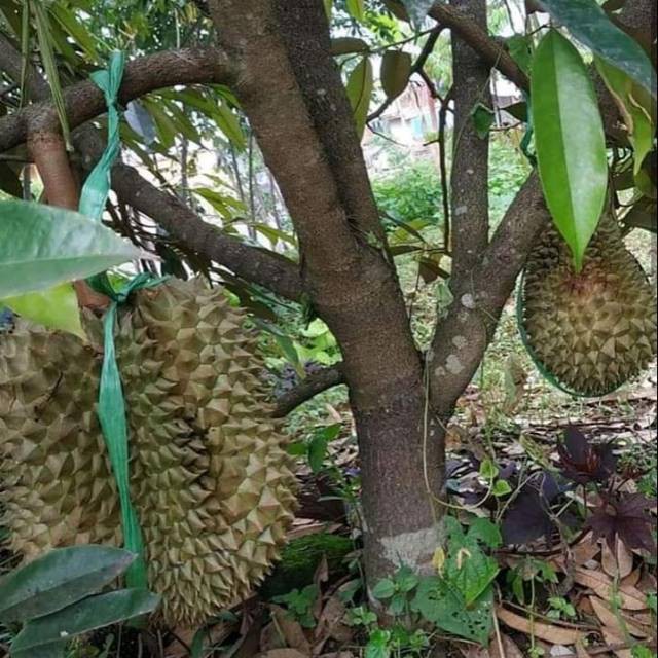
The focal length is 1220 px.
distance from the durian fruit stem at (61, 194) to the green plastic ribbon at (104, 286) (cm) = 8
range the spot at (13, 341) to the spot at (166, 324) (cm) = 12
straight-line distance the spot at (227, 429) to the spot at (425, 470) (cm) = 22
